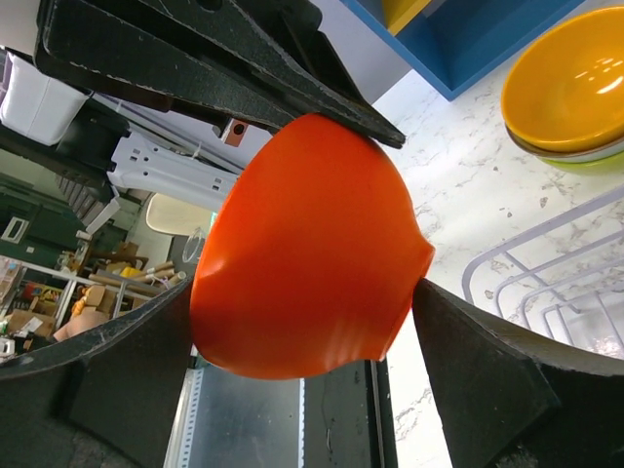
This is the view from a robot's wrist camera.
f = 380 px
Would the dish rack @ column 556, row 277 be described as being to the right of the gripper? Reply YES or NO. -> YES
If the robot picked up the orange bowl @ column 317, row 255, which horizontal direction would it need to carry it to reach the dish rack @ column 556, row 277? -> Right
would the dish rack @ column 556, row 277 travel farther from the camera or closer to it on its way to the orange bowl @ column 317, row 255? -> Closer
